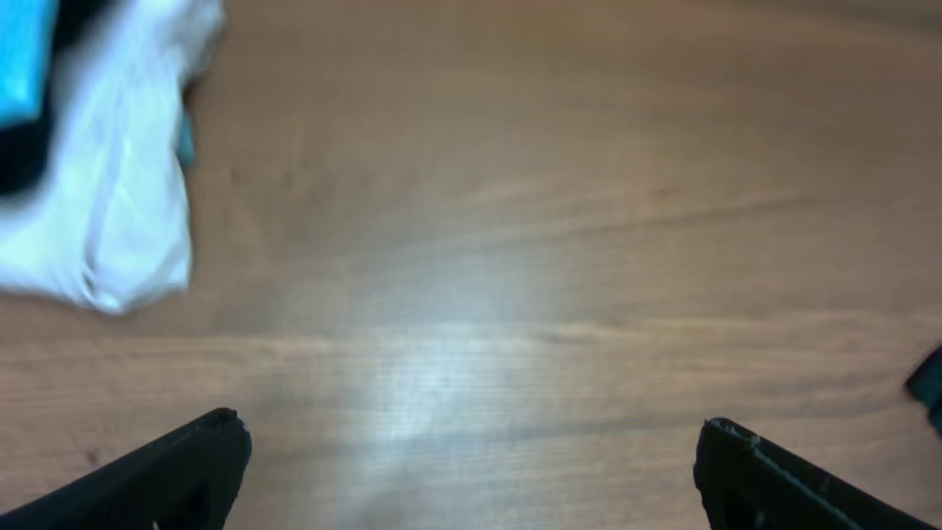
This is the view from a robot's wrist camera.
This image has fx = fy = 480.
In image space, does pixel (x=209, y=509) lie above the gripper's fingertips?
No.
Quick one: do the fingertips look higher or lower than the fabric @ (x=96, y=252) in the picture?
The fingertips are lower in the picture.
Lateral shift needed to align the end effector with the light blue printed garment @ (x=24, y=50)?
Just about 21.0 centimeters to the left.
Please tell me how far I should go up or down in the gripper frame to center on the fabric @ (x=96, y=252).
The gripper should go 4.1 centimeters down.
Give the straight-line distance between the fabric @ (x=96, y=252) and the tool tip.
28.5 centimeters in a straight line.
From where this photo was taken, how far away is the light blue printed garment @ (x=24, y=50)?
22.2 centimeters from the camera.
